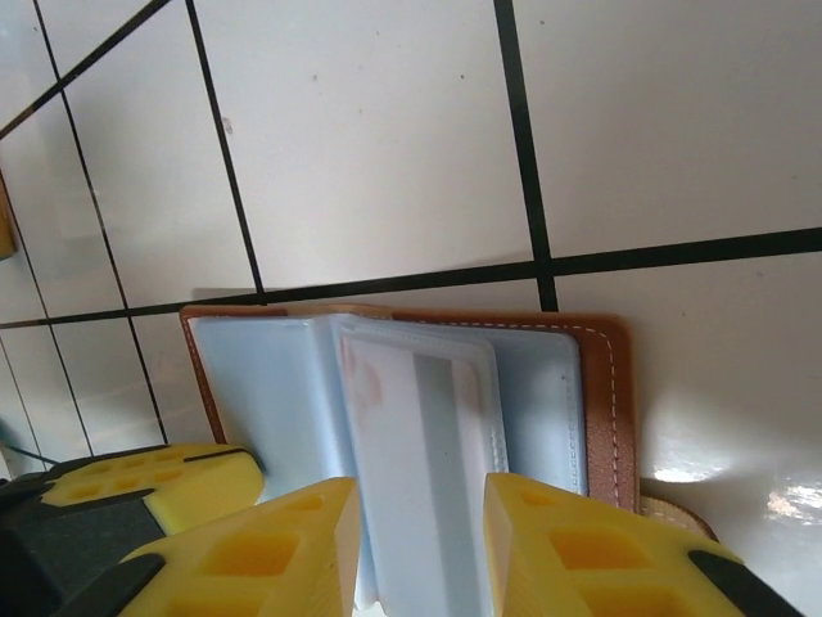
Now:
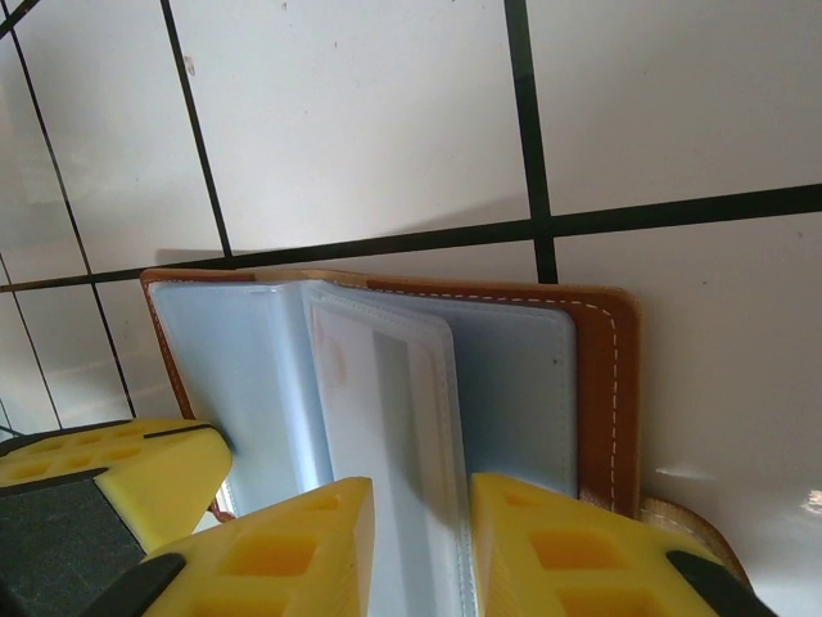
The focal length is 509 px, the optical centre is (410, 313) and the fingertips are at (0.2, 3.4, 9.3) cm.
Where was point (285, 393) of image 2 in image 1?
[316, 418]
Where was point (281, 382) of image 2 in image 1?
[313, 407]
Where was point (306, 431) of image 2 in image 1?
[335, 452]
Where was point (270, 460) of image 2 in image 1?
[300, 480]
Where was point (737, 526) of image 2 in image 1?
[723, 523]
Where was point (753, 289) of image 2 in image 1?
[724, 319]
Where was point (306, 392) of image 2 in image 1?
[335, 416]
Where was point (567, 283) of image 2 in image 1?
[569, 311]
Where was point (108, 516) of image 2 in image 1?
[155, 533]
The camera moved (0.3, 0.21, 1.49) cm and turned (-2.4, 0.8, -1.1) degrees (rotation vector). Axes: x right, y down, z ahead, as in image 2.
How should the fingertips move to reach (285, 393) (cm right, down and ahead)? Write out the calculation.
Match in image 1: (316, 418)
Lens distortion: small
Corrected for the turn = (316, 418) rotated by (2.4, -0.8, 1.1) degrees = (308, 394)
Disparity in x = 308 - 285 = 23 px
Pixels from centre = 308 - 410 = -102 px
Depth = (focal length × move right - pixels from centre × move ahead) / disparity = (509 × 0.3 - (-102) × 1.49) / 23 = (152.7 - (-151.98)) / 23 = 304.68 / 23 = 13.2 cm
Right of the camera = (x - centre x) × depth / focal length = (285 - 410) × 13.2 / 509 = -3.2 cm
Down from the camera = (y - centre y) × depth / focal length = (393 - 313) × 13.2 / 509 = 2.1 cm
From the fingertips = (right, down, depth) - fingertips = (-3.2, 2.1, 13.2) - (0.2, 3.4, 9.3) = (-3.4, -1.3, 3.9) cm
If I closed now, would that point be between the fingertips? no
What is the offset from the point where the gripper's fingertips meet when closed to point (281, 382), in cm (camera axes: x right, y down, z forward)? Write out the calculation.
Match in image 1: (313, 407)
Lens distortion: small
Corrected for the turn = (313, 407) rotated by (2.4, -0.8, 1.1) degrees = (305, 383)
Disparity in x = 305 - 281 = 24 px
Pixels from centre = 305 - 410 = -105 px
Depth = (focal length × move right - pixels from centre × move ahead) / disparity = (509 × 0.3 - (-105) × 1.49) / 24 = (152.7 - (-156.45)) / 24 = 309.15 / 24 = 12.9 cm
Right of the camera = (x - centre x) × depth / focal length = (281 - 410) × 12.9 / 509 = -3.3 cm
Down from the camera = (y - centre y) × depth / focal length = (382 - 313) × 12.9 / 509 = 1.7 cm
From the fingertips = (right, down, depth) - fingertips = (-3.3, 1.7, 12.9) - (0.2, 3.4, 9.3) = (-3.5, -1.7, 3.6) cm
If I closed now, would that point be between the fingertips? no
